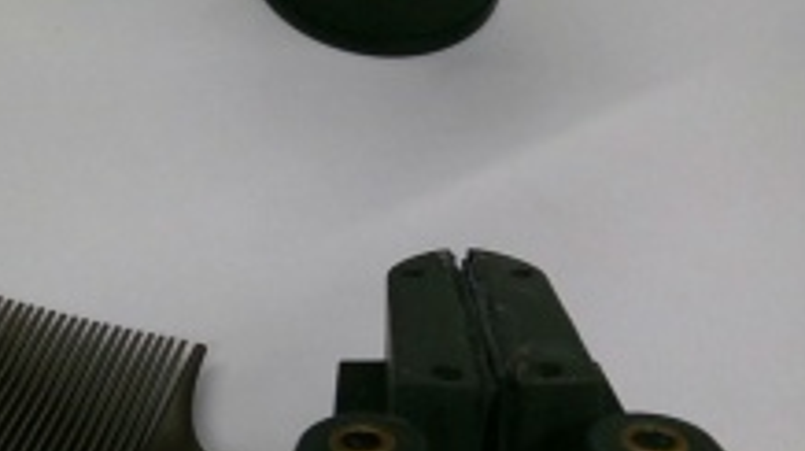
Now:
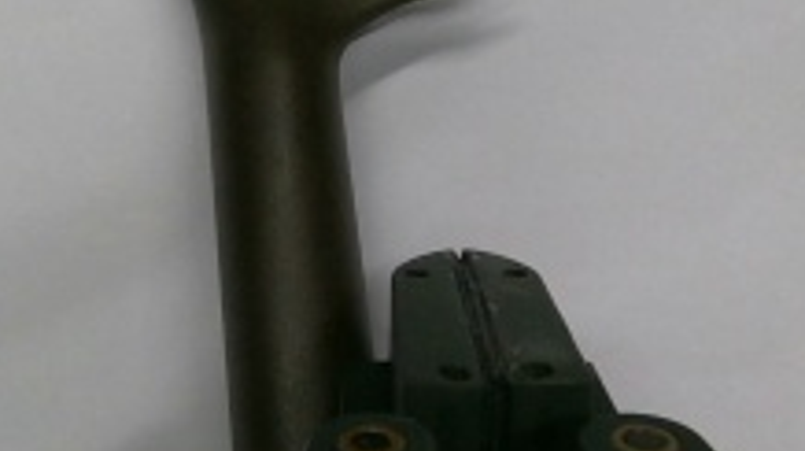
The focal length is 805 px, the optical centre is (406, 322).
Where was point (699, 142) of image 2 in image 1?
out of view
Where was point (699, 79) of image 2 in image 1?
out of view
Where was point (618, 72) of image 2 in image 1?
out of view
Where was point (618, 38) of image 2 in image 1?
hidden
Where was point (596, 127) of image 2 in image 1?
out of view
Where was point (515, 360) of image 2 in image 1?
on the gripper
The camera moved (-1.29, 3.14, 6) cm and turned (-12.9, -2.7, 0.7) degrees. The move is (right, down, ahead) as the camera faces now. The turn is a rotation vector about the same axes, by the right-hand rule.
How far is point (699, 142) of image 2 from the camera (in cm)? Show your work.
Match in image 1: out of view, so can't triangulate
Depth ≈ 13.2 cm
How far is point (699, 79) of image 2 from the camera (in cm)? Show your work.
Match in image 1: out of view, so can't triangulate
Depth ≈ 13.5 cm
